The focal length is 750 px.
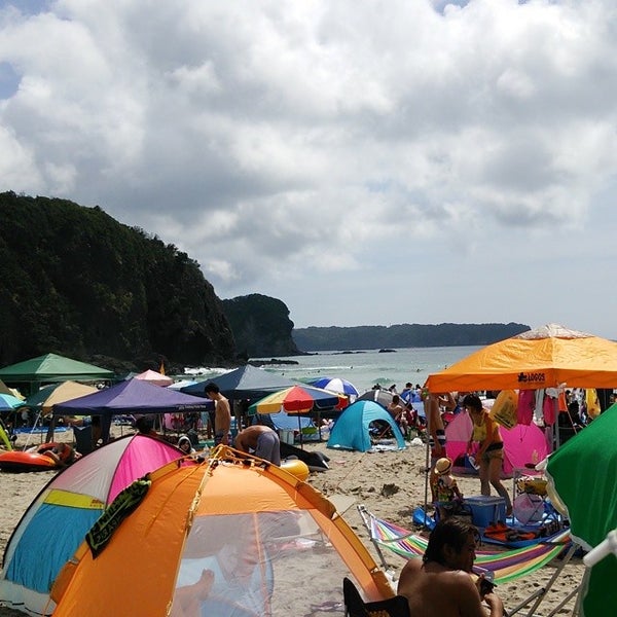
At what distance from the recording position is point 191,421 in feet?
72.6

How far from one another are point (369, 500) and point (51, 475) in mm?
6344

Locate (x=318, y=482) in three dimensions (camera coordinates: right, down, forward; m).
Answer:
(0.17, 2.96, 12.74)

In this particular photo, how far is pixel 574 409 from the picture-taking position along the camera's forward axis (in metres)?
16.6

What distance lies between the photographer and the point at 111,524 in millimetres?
4926

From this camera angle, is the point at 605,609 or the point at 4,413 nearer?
the point at 605,609

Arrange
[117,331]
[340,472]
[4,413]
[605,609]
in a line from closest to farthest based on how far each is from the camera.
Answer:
[605,609]
[340,472]
[4,413]
[117,331]

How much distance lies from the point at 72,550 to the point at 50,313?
69.2 meters

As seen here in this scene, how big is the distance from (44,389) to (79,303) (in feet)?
193

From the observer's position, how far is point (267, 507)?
4.94 meters

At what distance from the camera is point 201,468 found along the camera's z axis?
5016mm

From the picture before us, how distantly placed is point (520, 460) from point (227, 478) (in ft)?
29.0

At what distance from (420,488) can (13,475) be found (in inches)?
294

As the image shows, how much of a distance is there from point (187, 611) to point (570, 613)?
10.4ft

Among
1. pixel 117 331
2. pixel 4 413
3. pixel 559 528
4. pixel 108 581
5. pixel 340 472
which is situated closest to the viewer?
pixel 108 581

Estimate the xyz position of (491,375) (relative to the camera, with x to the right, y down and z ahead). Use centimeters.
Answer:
(207, 76, 850)

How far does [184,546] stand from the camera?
4621mm

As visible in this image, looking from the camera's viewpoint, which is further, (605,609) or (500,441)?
(500,441)

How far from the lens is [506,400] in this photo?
973 centimetres

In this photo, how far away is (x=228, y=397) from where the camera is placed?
16375mm

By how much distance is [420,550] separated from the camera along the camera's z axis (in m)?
6.15

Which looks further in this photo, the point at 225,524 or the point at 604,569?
the point at 225,524

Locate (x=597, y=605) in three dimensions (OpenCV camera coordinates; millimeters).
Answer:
(1084, 1111, 2811)
